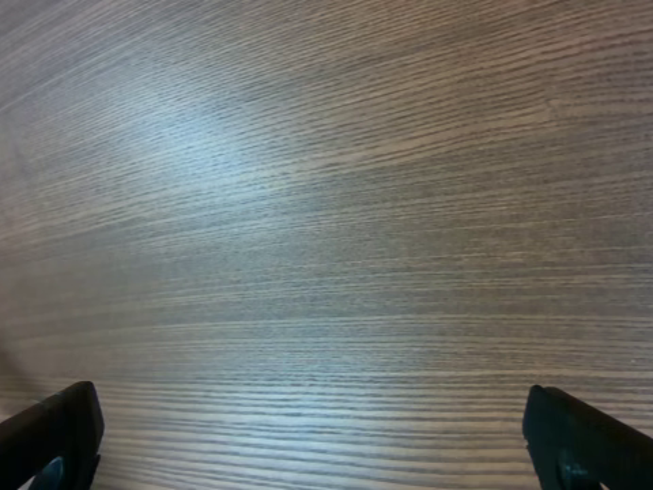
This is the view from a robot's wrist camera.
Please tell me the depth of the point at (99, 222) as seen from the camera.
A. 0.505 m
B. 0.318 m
B
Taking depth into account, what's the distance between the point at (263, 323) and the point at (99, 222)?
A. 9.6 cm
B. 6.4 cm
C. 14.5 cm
C
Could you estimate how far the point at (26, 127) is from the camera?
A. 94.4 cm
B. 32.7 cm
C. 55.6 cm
B
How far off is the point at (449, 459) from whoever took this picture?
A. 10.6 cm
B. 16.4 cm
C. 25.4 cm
C
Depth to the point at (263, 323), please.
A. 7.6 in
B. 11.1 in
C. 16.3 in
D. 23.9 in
B
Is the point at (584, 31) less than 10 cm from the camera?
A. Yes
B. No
B
